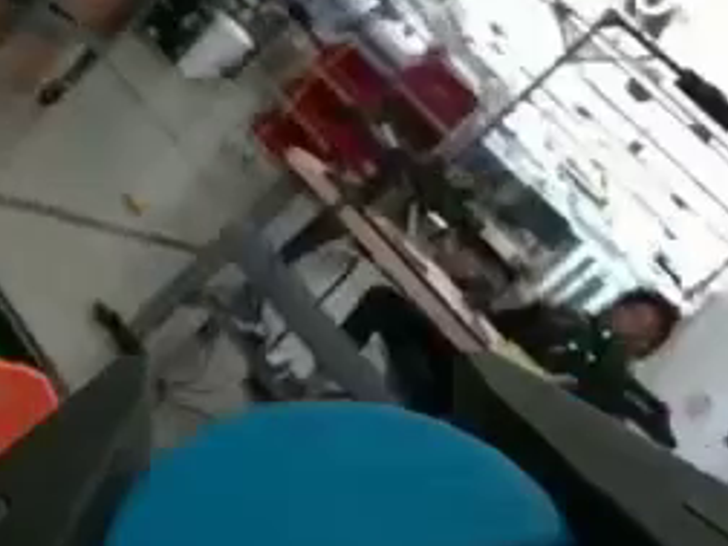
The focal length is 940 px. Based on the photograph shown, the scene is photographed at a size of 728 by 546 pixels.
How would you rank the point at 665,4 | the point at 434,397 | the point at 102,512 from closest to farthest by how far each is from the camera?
the point at 102,512, the point at 434,397, the point at 665,4

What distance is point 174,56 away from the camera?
4221 mm

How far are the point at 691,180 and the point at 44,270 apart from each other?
265.4 centimetres

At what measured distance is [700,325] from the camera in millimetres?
3751

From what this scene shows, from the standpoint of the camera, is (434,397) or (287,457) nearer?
(287,457)

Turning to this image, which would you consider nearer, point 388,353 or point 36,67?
point 388,353

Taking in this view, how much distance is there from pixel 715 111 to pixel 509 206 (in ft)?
2.912

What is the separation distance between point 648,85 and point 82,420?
420.8cm

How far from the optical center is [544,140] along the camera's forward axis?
4.156m

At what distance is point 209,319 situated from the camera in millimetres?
2193

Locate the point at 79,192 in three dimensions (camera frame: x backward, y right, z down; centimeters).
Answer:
(-336.2, -106.2, -30.0)

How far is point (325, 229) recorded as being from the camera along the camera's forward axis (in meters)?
2.189

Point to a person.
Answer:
(608, 327)

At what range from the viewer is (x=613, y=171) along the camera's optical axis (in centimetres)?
410.6

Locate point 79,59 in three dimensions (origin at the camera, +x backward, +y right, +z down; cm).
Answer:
(-366.3, -116.3, -87.5)

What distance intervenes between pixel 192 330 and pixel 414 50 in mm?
2368

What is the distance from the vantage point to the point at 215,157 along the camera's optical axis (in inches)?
175.48

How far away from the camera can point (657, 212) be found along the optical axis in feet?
13.341
